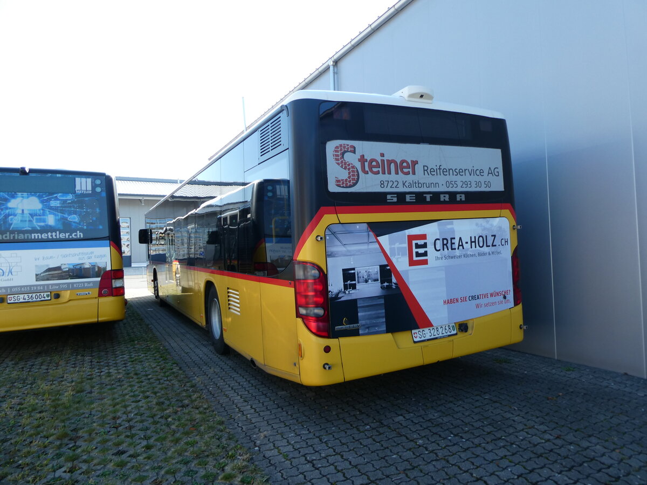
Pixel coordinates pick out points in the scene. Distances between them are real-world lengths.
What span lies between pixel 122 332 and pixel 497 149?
7.71 m

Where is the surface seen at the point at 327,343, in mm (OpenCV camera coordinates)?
(35, 883, 3928)

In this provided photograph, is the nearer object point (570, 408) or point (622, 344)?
point (570, 408)

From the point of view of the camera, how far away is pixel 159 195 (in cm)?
3164

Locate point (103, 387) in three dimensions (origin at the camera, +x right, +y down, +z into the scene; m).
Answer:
(-2.65, 1.75, 5.40)

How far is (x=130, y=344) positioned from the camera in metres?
7.77

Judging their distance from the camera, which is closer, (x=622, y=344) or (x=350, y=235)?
(x=350, y=235)

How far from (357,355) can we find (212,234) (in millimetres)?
3463

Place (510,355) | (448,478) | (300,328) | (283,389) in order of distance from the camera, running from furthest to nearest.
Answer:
(510,355), (283,389), (300,328), (448,478)

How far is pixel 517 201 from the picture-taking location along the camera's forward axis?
6363 mm

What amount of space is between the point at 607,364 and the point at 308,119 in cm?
454

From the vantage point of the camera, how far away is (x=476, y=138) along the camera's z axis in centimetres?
488

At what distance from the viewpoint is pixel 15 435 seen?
4023mm

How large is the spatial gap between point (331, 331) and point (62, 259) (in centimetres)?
517

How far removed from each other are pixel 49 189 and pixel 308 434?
19.0 ft

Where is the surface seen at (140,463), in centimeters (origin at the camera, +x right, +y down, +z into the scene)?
(-142, 171, 347)

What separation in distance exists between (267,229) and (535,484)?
3.12 m

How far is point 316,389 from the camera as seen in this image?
5098 millimetres

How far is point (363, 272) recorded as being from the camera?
13.5 feet

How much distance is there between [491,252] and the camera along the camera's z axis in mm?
4895

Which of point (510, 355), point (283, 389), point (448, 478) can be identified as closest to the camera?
point (448, 478)

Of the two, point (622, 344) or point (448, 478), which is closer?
point (448, 478)

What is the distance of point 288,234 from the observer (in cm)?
415
